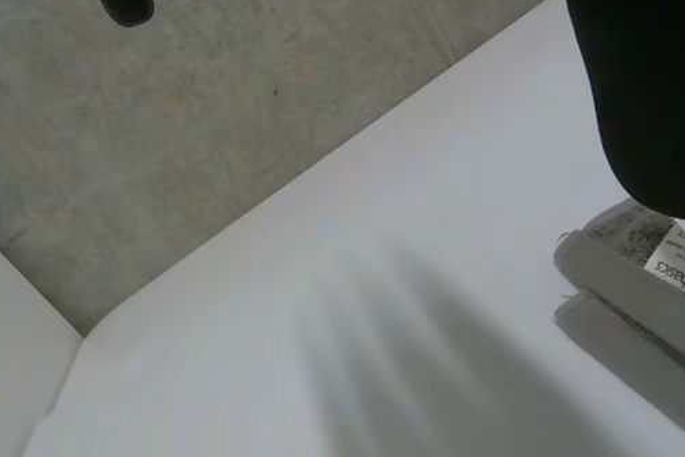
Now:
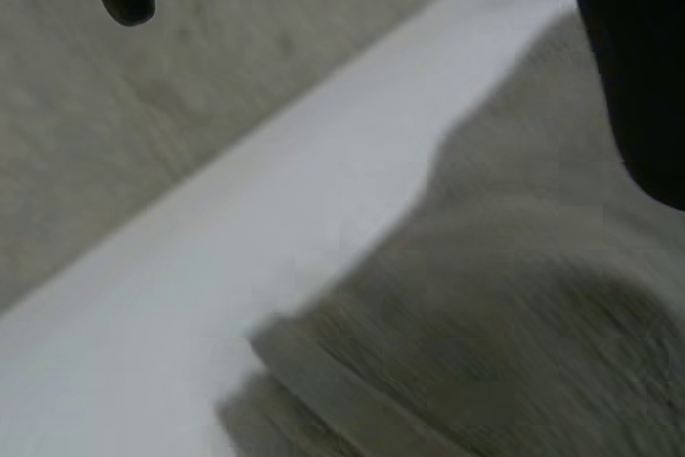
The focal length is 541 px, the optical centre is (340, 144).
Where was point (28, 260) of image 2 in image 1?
[323, 127]
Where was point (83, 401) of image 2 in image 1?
[441, 223]
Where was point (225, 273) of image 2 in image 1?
[560, 127]
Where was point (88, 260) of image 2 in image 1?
[375, 129]
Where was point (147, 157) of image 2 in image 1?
[422, 39]
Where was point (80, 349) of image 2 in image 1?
[412, 189]
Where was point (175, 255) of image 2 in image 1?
[483, 119]
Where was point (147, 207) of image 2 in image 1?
[421, 87]
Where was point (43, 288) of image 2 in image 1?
[336, 152]
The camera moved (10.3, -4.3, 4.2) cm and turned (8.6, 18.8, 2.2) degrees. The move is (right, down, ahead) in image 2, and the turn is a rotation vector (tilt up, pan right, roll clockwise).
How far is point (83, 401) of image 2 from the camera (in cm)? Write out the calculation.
In image 1: (441, 223)
Lens distortion: small
Corrected for the turn = (441, 223) rotated by (-8.6, -18.8, -2.2) degrees = (267, 308)
Disparity in x = 267 − 83 = 184 px
Pixels from centre = 267 − 340 = -73 px
Depth = (focal length × move right − pixels from centre × move ahead) / disparity = (541 × 10.3 − (-73) × 4.2) / 184 = (5572.3 − (-306.6)) / 184 = 5878.9 / 184 = 32.0 cm
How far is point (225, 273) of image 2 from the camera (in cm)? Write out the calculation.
In image 1: (560, 127)
Lens distortion: small
Corrected for the turn = (560, 127) rotated by (-8.6, -18.8, -2.2) degrees = (373, 203)
Disparity in x = 373 − 225 = 148 px
Pixels from centre = 373 − 340 = 33 px
Depth = (focal length × move right − pixels from centre × move ahead) / disparity = (541 × 10.3 − 33 × 4.2) / 148 = (5572.3 − 138.6) / 148 = 5433.7 / 148 = 36.7 cm
